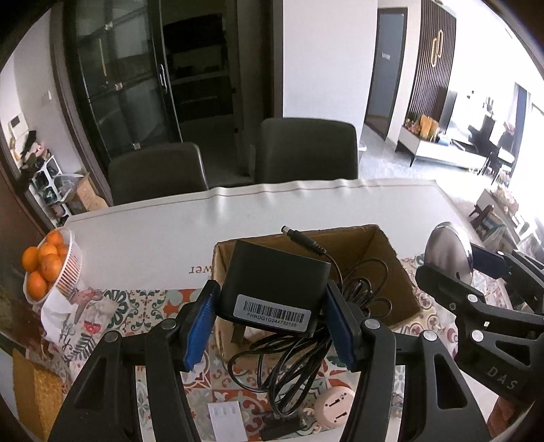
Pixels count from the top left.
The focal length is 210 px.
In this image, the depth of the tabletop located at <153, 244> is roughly 45 cm.
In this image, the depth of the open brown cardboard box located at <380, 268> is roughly 28 cm.
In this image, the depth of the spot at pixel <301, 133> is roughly 67 cm.
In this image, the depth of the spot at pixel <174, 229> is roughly 48 cm.
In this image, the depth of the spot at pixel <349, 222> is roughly 49 cm.
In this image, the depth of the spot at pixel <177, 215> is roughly 52 cm.
